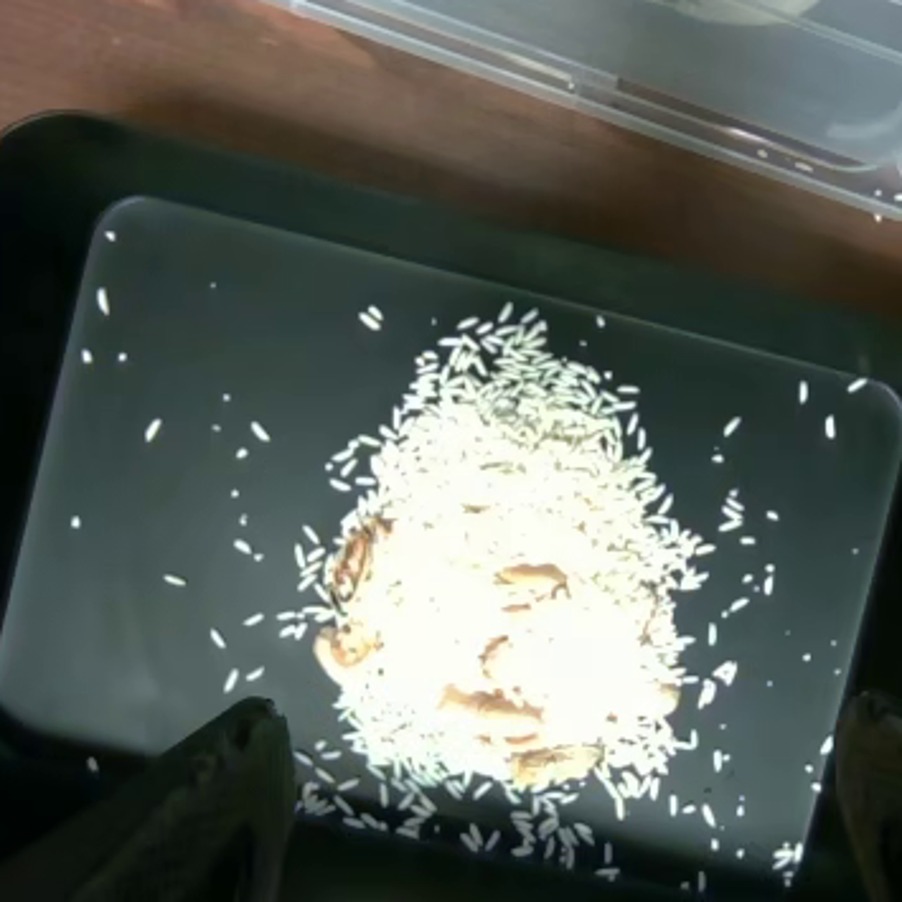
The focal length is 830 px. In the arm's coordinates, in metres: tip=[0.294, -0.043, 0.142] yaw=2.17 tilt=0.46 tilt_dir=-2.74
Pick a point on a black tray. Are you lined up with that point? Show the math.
Black tray: at (113, 207)
Spot straight below the gripper: (505, 558)
Gap right in the image: about -0.113 m
Gap up in the image: about 0.099 m
Image right, in the arm's axes = (cos(yaw), sin(yaw)) = (cos(2.17), sin(2.17)) = (-0.564, 0.826)
Image up, in the arm's axes = (-sin(yaw), cos(yaw)) = (-0.826, -0.564)
Move = gap right * image right + gap up * image up = -0.113 * (-0.564, 0.826) + 0.099 * (-0.826, -0.564) = (-0.018, -0.149) m
New position = tip + move = (0.294, -0.043) + (-0.018, -0.149) = (0.276, -0.192) m
Distance to move = sqrt((-0.018)^2 + (-0.149)^2) = 0.150 m
Lined up (within 0.02 m)? 0.150 >= 0.02, so no
